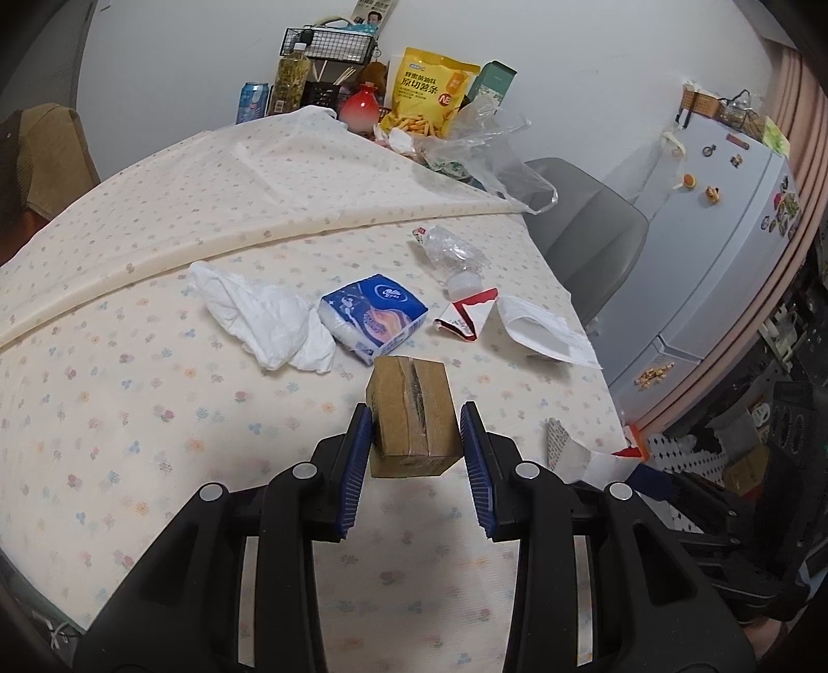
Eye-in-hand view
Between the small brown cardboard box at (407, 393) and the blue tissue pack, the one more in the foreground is the small brown cardboard box.
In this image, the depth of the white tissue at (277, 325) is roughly 6.6 in.
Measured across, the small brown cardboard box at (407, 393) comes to 1.2 in.
